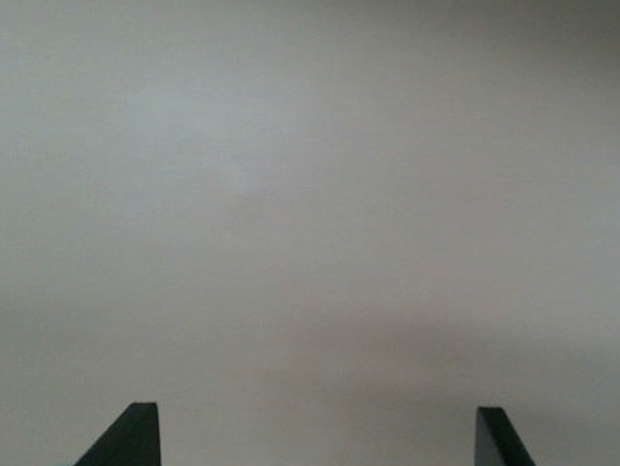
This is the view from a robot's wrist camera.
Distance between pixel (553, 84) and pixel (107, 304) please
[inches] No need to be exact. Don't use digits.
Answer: Eighteen inches
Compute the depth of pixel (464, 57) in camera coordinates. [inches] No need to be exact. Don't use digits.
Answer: Nineteen inches
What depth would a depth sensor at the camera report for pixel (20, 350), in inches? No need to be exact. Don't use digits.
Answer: Twenty inches
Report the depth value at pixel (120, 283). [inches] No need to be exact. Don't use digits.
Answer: Twenty inches
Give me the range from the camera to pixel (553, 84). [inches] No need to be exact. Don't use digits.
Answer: Eighteen inches
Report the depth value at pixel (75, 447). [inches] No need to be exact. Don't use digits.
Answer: Twenty inches
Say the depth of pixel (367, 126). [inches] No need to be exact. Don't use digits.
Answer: Nineteen inches
